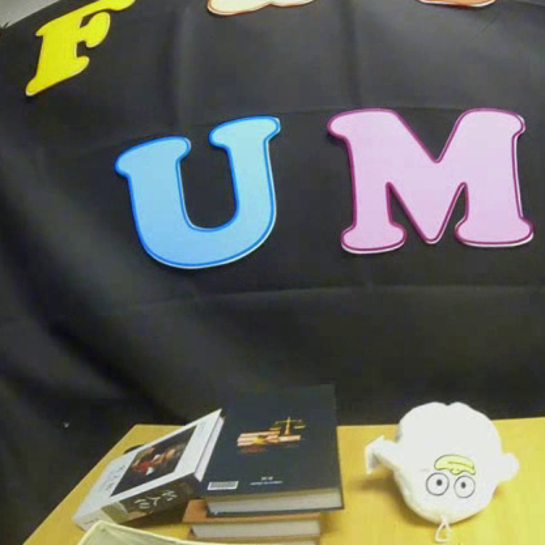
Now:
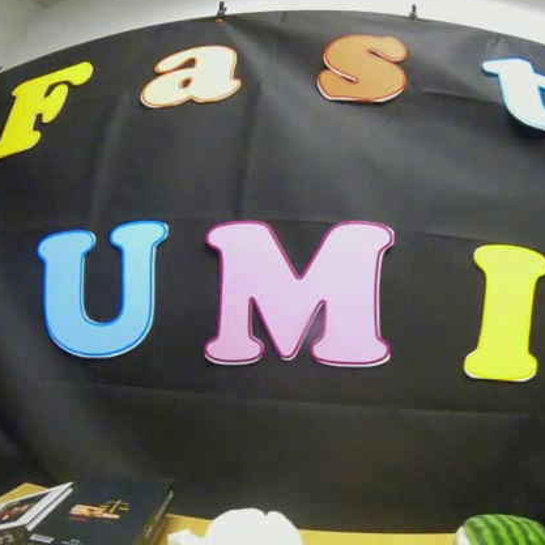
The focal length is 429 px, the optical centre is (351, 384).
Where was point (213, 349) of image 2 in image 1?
[351, 239]
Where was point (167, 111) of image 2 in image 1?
[246, 17]
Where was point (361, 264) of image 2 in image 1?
[497, 148]
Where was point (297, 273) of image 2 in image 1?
[434, 157]
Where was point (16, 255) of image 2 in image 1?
[87, 179]
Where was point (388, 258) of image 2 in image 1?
[522, 142]
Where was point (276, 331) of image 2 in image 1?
[418, 215]
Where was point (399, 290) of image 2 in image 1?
[534, 173]
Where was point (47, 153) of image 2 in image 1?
[100, 77]
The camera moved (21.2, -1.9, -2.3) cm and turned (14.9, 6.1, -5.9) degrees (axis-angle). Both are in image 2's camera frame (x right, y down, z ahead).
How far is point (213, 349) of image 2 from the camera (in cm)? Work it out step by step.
Same point in image 1: (351, 239)
Lens distortion: too large to triangulate
Estimated depth ~ 80.7 cm
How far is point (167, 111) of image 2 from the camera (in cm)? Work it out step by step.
Same point in image 1: (246, 17)
Lens distortion: too large to triangulate
Estimated depth ~ 70.2 cm
